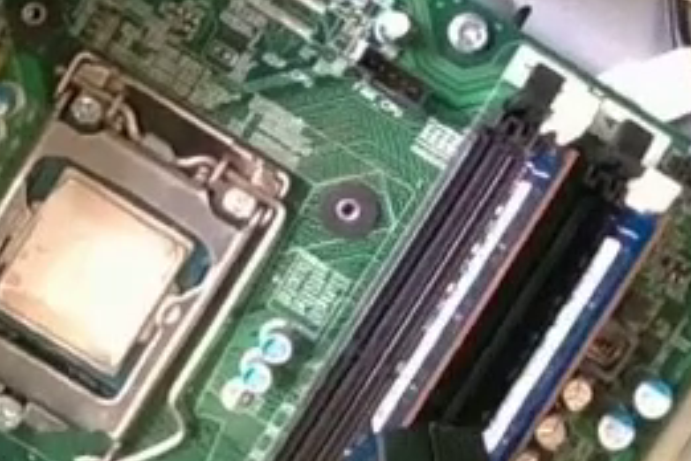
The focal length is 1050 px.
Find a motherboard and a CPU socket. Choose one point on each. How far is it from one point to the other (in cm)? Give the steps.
Motherboard: pixel (11, 221), depth ≈ 21.0 cm
CPU socket: pixel (136, 226), depth ≈ 20.9 cm
Offset in the image plane ≈ 2.5 cm
Depth offset = 21.0 - 20.9 = 0.1 cm
Straight-line distance = sqrt(offset in the image plane^2 + depth offset^2) = sqrt(2.5^2 + 0.1^2) = 2.5 cm
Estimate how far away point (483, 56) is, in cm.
21.5
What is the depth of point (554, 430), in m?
0.209
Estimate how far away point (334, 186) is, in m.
0.215
